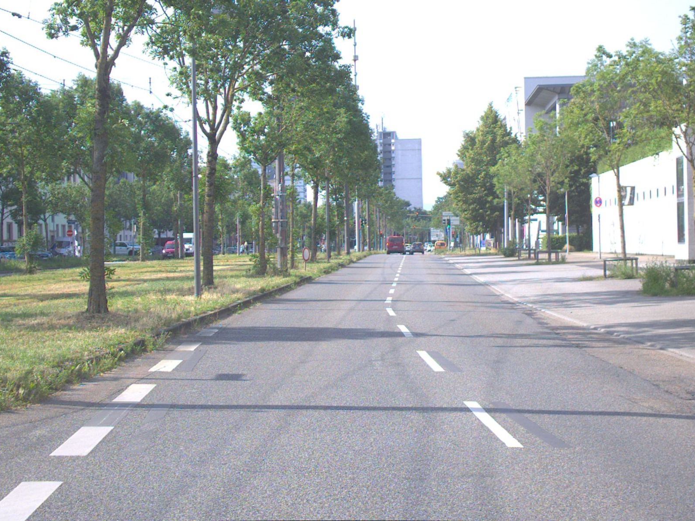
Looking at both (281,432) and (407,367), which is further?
(407,367)

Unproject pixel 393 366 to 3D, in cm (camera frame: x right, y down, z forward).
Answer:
(57, 131, 1850)

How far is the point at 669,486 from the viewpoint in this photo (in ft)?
31.8

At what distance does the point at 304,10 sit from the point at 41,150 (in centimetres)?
3283

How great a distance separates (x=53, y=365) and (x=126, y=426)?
12.1ft

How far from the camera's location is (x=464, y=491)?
9219mm

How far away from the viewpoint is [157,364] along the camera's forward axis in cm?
1847

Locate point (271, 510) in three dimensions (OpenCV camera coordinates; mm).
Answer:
(-440, 1435, 8597)

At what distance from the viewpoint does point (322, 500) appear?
29.1 feet

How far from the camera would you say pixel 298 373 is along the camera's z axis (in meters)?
17.4

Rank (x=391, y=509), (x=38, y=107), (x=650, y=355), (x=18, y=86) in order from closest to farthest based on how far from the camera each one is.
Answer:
(x=391, y=509) < (x=650, y=355) < (x=18, y=86) < (x=38, y=107)

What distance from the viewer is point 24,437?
11723 millimetres

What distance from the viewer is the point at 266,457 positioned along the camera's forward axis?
10.7m

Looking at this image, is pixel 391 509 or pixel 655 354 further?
pixel 655 354

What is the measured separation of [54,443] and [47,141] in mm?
51508

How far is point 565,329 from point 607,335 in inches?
65.0

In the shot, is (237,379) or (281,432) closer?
(281,432)

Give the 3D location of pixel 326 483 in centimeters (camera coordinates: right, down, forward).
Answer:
(-14, 141, 953)

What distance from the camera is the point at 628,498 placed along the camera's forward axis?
359 inches

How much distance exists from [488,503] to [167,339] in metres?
12.5

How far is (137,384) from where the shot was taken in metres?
15.8

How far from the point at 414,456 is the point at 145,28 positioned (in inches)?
546

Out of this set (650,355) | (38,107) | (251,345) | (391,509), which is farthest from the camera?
(38,107)
